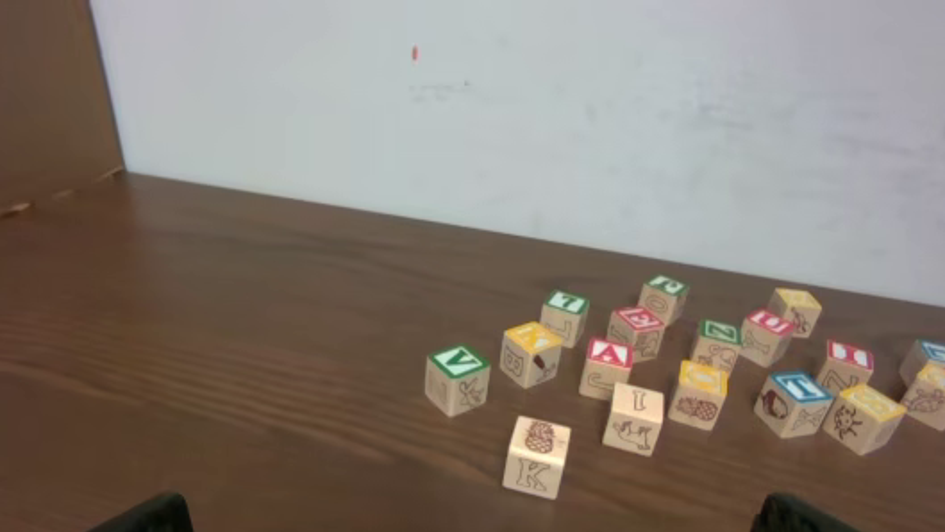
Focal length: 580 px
<question>Is the block @ (x=610, y=365) narrow enough for a parallel gripper with a 40 millimeters stroke? Answer yes or no.</question>
<answer>Yes</answer>
<question>Hey, can you tell me if the yellow-topped cube @ (x=531, y=350) is narrower than 100 millimeters? Answer yes or no.</question>
<answer>Yes</answer>
<question>For the yellow-topped cube @ (x=531, y=350) to reach the location of the block @ (x=610, y=365), what distances along the camera's left/right, up/down and forward/back are needed?</question>
<answer>Right 52 millimeters, then down 9 millimeters, then back 3 millimeters</answer>
